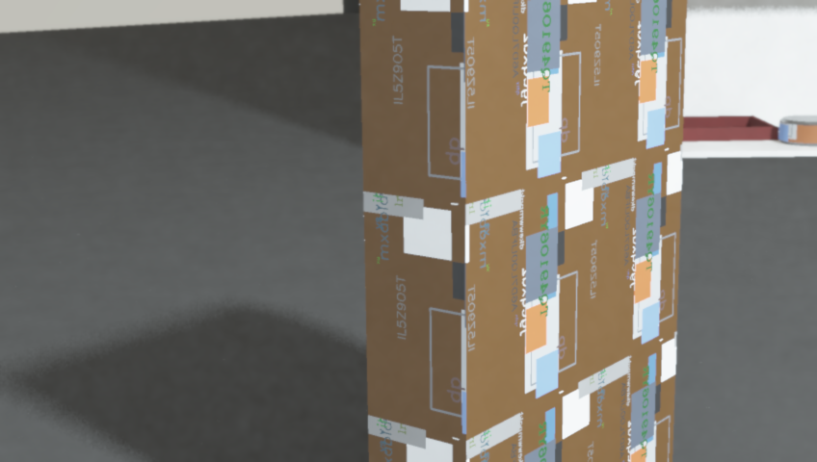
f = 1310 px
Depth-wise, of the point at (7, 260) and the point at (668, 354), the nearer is the point at (668, 354).
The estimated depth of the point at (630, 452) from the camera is 26.4 inches.
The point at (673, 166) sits 26.4 inches from the camera.
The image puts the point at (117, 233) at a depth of 53.5 inches.
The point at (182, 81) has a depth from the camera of 115.6 inches.
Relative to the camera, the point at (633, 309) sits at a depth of 25.7 inches.
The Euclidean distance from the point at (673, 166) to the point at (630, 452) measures 5.9 inches.
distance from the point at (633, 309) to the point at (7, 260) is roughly 30.4 inches
